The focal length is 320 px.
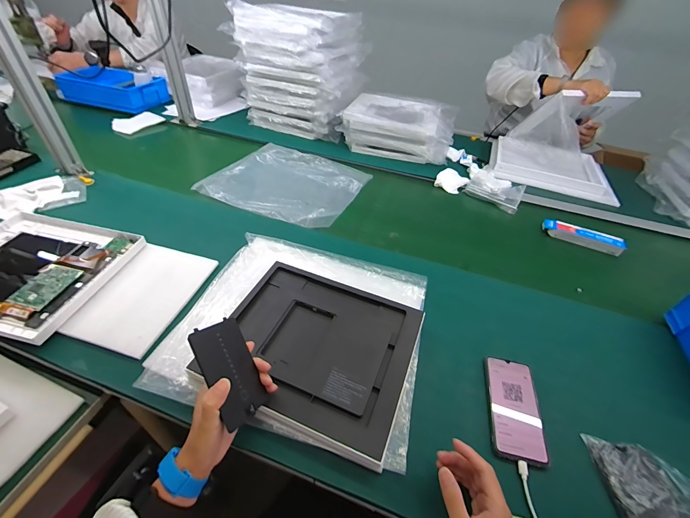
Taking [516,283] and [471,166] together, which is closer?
[516,283]

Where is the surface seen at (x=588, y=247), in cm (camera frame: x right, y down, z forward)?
(58.9, -2.8, 76.6)

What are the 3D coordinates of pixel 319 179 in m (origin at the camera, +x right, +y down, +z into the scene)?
(-0.074, -0.234, 0.935)

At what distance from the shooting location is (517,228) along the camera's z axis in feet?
2.70

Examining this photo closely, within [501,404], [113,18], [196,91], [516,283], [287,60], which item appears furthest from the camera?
[113,18]

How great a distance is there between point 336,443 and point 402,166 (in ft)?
2.72

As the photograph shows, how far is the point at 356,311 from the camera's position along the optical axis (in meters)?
0.55

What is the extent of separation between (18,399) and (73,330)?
0.360ft

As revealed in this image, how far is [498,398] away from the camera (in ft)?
1.56

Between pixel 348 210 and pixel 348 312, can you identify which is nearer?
pixel 348 312

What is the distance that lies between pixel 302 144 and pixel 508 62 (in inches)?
29.99

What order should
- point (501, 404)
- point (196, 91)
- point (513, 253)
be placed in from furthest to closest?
point (196, 91) > point (513, 253) > point (501, 404)

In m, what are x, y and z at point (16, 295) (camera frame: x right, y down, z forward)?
(-0.560, 0.063, 0.541)

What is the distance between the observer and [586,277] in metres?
0.68

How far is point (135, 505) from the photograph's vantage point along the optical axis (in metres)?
0.33

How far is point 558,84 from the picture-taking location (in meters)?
0.98

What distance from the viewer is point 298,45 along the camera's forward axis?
0.91 m

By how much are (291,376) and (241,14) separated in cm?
104.0

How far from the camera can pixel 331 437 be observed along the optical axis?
41.8cm

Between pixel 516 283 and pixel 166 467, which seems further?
pixel 516 283

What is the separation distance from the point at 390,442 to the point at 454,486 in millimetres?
97

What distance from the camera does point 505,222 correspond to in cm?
84.2

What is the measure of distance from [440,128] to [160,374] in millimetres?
947
